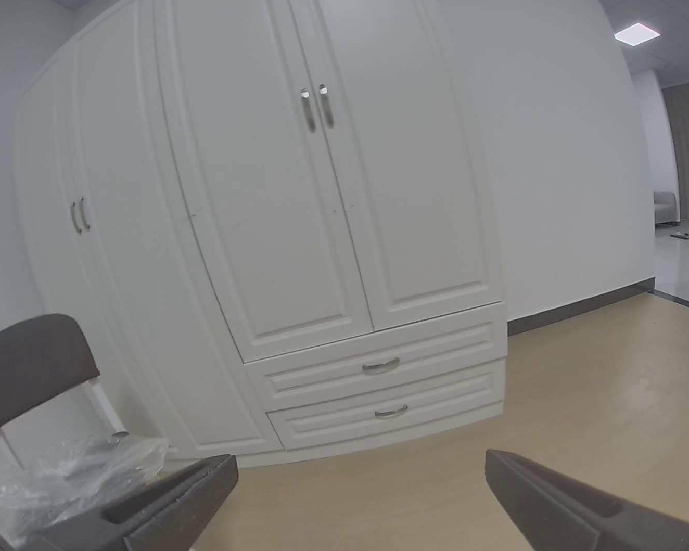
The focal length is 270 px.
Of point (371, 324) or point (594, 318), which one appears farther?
point (594, 318)

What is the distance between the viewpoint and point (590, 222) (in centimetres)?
118.2

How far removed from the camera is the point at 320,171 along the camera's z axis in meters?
0.660

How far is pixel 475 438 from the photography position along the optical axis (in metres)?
0.728

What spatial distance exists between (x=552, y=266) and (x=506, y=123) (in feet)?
2.554

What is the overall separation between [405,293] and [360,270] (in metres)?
0.135

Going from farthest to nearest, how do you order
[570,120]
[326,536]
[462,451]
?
[570,120]
[462,451]
[326,536]

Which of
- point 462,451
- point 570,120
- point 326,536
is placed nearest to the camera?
point 326,536

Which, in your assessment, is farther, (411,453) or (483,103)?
(483,103)

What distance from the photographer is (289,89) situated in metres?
0.621

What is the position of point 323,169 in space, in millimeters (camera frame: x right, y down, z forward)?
(-52, -262, 658)

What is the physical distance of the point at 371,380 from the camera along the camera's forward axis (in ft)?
2.444

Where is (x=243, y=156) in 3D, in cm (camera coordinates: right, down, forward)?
(-25.3, -30.6, 65.0)

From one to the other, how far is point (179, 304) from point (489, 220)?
895 mm

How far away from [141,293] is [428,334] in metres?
0.861

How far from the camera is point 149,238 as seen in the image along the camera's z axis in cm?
68.2

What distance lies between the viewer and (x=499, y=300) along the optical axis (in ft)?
2.319

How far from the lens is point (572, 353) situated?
0.981 meters

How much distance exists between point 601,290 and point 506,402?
44.01 inches

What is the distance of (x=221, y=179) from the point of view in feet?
2.162

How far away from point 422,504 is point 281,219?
85.5 centimetres

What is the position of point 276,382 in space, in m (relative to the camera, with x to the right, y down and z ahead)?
(-0.206, 0.312, 0.751)

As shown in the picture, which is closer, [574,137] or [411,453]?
[411,453]
